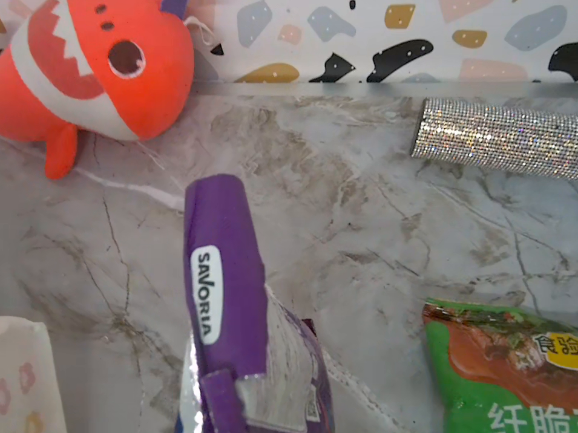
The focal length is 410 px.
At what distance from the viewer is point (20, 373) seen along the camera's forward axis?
0.559ft

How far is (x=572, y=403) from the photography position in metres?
0.207

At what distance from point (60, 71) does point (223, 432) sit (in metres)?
0.277

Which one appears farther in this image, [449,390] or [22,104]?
[22,104]

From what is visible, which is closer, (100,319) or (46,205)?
(100,319)

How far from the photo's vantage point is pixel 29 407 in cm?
17.3

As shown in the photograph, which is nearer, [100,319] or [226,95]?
[100,319]

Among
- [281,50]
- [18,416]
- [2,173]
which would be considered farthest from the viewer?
[281,50]

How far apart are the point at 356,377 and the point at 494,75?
29.1cm

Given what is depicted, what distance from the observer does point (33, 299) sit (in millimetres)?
262

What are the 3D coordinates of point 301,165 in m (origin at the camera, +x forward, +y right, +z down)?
(0.324, 0.007, -0.035)

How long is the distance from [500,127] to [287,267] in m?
0.164

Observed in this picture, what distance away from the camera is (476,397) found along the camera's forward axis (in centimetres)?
21.2

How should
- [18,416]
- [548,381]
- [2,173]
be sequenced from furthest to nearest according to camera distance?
1. [2,173]
2. [548,381]
3. [18,416]

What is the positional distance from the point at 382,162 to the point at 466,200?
6.4 centimetres

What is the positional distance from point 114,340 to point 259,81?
264 millimetres

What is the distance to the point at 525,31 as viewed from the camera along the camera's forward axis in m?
0.365

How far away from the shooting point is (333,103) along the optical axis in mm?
359

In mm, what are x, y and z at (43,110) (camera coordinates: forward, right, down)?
(291, -183, -73)

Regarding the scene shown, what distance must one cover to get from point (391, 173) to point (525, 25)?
0.160 metres

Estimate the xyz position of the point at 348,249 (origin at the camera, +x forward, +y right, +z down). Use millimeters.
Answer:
(286, 39, 23)

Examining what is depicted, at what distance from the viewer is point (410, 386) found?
238mm

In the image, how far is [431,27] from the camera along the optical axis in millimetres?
363
